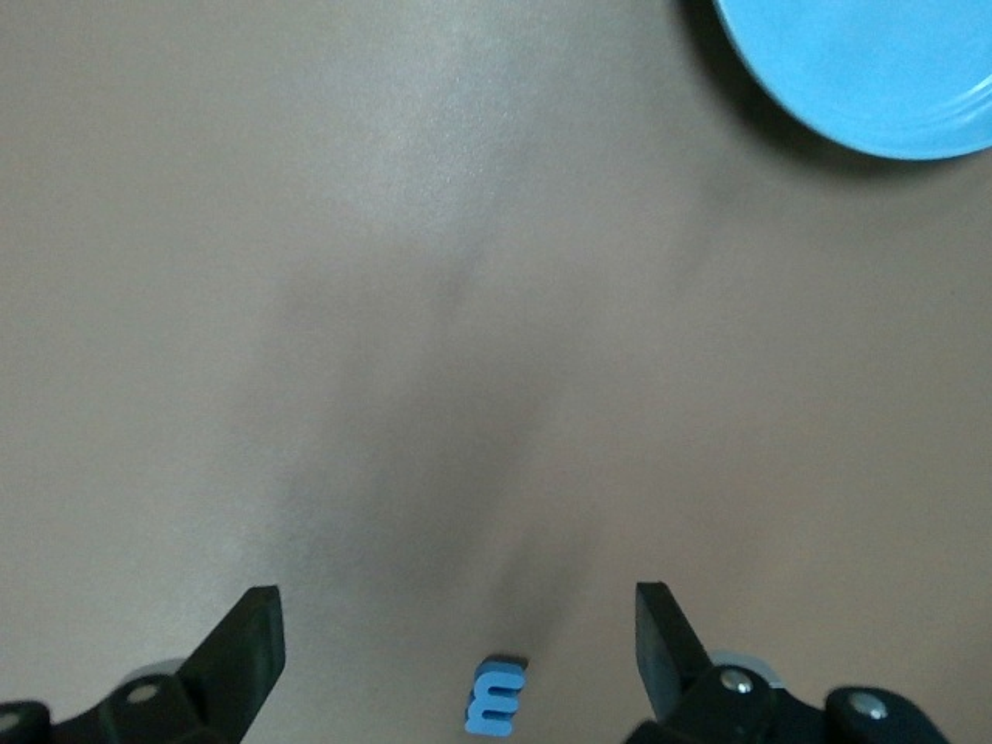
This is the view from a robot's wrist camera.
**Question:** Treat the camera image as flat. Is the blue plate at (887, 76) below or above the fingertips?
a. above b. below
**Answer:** a. above

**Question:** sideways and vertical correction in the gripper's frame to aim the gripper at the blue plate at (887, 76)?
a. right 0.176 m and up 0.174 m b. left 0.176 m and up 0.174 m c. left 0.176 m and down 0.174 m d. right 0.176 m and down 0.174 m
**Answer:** a. right 0.176 m and up 0.174 m

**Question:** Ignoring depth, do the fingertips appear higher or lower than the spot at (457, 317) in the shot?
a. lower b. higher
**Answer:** a. lower

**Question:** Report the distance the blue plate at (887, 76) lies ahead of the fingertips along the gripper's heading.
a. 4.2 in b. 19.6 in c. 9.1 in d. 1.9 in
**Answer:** a. 4.2 in

